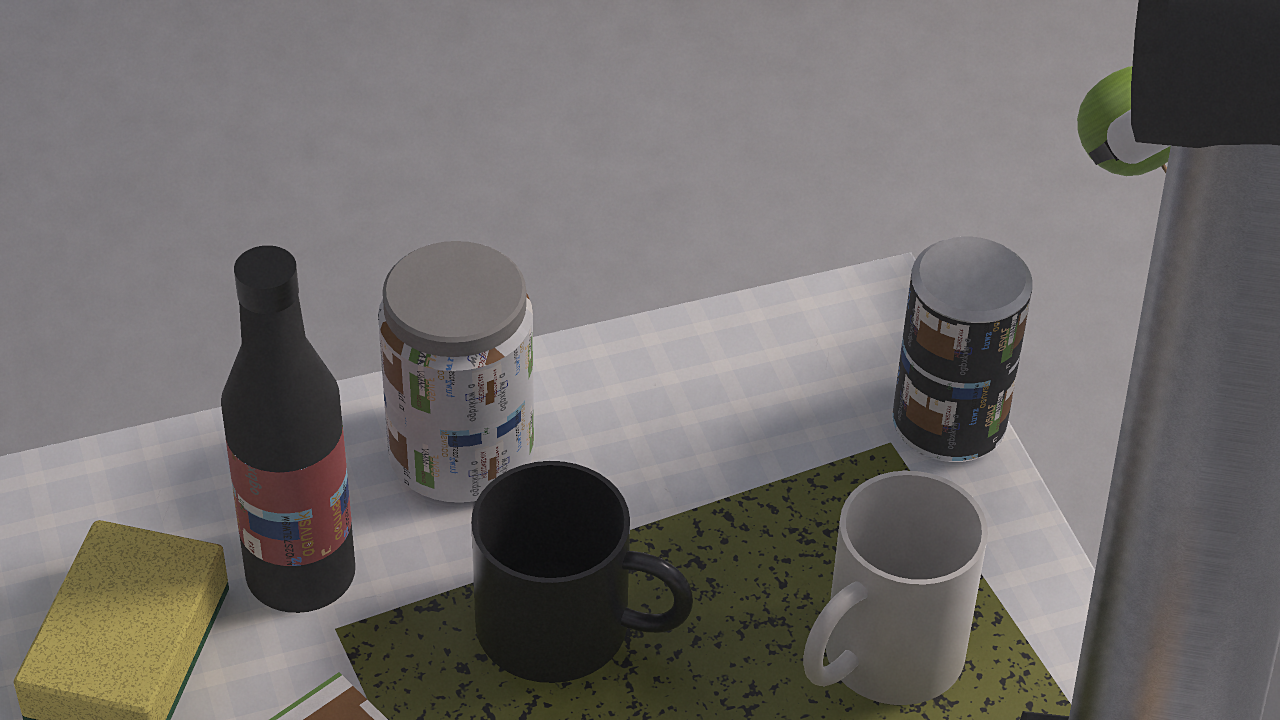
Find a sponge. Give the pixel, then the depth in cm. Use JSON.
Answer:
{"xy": [123, 627], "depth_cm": 134.8}

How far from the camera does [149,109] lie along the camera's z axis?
2676mm

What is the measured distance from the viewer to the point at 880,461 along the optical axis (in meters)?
1.485

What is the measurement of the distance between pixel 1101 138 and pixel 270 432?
51.3cm

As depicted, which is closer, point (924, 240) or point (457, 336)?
point (457, 336)

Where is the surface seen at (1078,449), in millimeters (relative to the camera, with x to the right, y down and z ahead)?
(400, 82, 2381)

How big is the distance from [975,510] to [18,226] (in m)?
1.466

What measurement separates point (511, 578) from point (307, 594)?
136mm

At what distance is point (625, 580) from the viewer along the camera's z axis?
1357 mm

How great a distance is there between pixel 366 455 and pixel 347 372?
0.955 metres

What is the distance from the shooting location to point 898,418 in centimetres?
148.8

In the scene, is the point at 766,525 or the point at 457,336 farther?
the point at 766,525

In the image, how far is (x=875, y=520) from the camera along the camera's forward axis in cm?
136.6

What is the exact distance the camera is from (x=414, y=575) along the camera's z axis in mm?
1422

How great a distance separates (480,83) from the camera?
2.715 m

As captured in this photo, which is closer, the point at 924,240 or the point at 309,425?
the point at 309,425

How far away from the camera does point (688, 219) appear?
2.580 metres

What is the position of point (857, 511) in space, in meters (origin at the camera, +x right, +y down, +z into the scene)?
(0.112, 0.078, 1.347)

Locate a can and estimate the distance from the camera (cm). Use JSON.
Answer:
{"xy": [961, 348], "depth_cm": 141.4}
